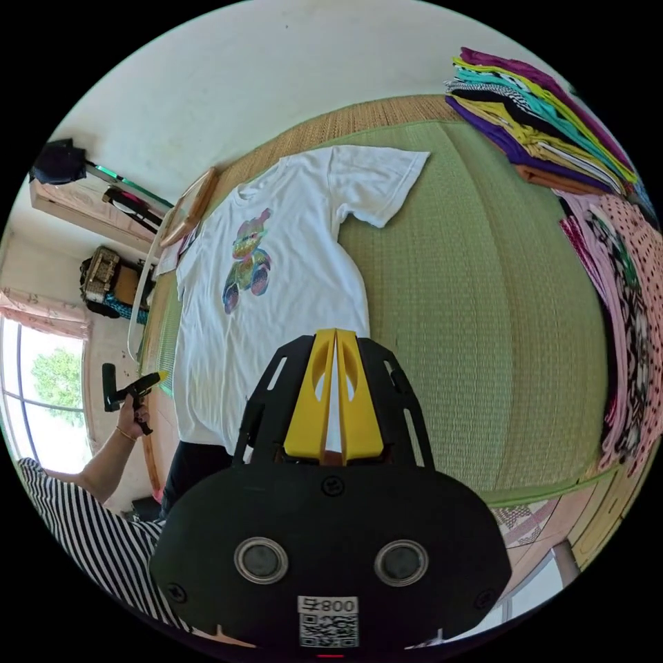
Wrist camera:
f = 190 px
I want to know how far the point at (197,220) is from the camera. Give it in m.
0.650 m
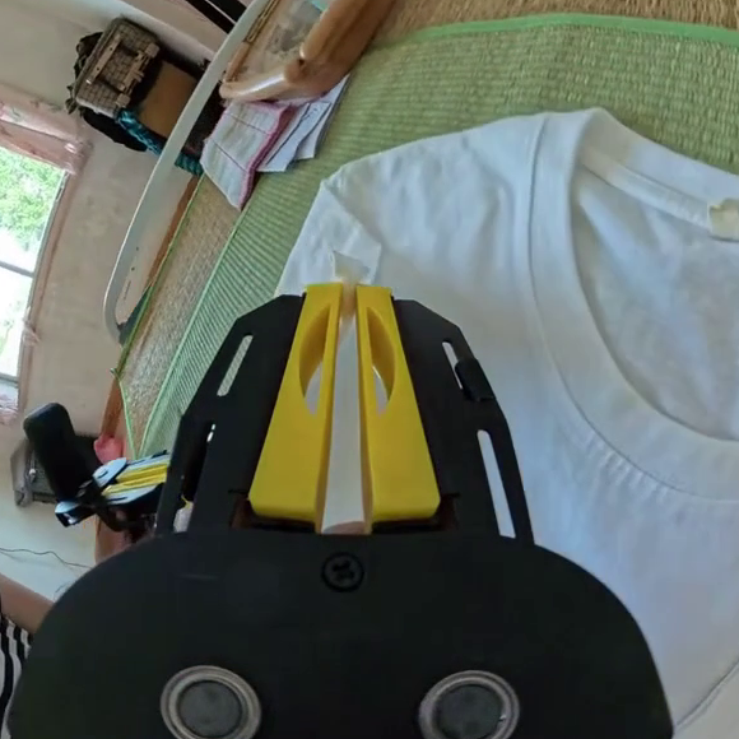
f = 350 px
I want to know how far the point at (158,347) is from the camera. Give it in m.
0.691 m
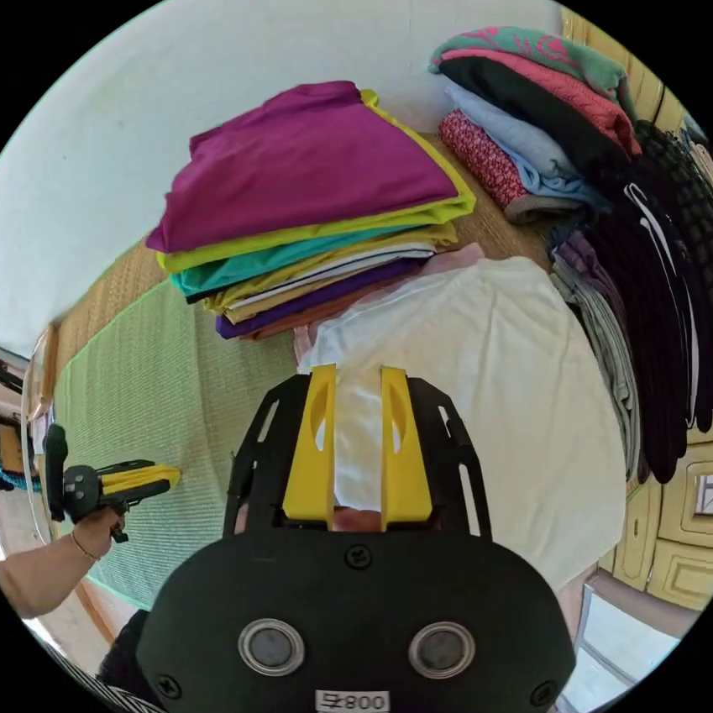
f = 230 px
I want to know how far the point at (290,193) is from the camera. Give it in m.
0.258 m
